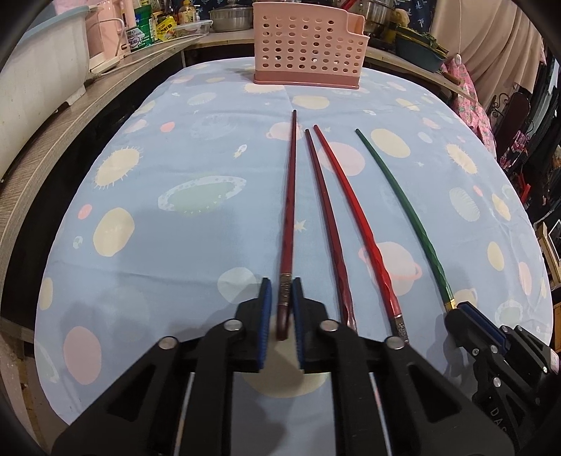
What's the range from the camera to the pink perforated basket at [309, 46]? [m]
0.238 m
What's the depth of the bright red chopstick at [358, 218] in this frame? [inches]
6.1 in
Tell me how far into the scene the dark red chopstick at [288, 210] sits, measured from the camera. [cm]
15.6 cm
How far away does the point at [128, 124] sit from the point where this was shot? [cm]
23.0 cm
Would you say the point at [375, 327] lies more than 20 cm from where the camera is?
no
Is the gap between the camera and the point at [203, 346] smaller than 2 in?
no
